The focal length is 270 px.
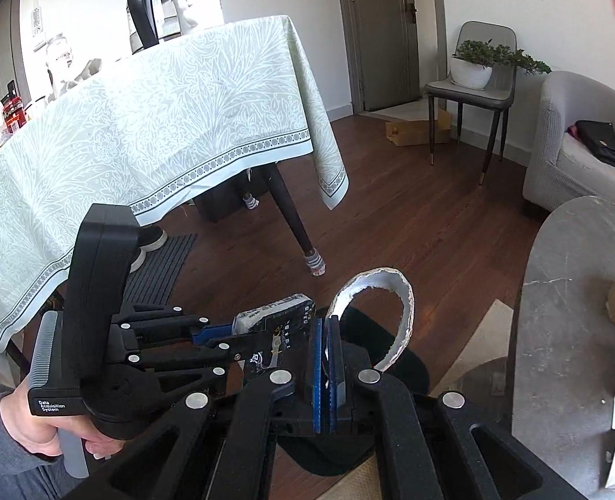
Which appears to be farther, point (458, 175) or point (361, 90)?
point (361, 90)

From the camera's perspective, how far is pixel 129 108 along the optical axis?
307mm

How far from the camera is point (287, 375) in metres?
0.079

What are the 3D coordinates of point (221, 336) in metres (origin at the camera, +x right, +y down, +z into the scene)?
(-0.065, 0.064, 0.189)

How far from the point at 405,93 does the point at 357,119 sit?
0.759 meters

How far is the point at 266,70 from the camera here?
398 millimetres

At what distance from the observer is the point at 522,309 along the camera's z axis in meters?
0.118

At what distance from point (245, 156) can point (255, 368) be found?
1.309ft

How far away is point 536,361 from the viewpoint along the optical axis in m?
0.094

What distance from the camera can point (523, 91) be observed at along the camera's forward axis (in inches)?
35.93

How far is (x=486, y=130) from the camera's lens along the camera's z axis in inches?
50.20

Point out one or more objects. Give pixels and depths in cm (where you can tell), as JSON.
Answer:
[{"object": "grey round side table", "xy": [581, 308]}, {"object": "bin", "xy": [364, 321], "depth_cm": 41.4}, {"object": "clothed dining table", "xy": [147, 122], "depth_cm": 33.6}]

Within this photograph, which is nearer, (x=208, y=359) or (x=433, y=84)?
(x=208, y=359)

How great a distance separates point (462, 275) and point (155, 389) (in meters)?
0.857

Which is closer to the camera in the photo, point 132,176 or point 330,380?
point 330,380

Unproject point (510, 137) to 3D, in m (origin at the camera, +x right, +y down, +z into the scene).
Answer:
(1.167, -0.662, 1.155)

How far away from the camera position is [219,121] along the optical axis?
41.7cm

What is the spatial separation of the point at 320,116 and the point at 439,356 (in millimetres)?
619
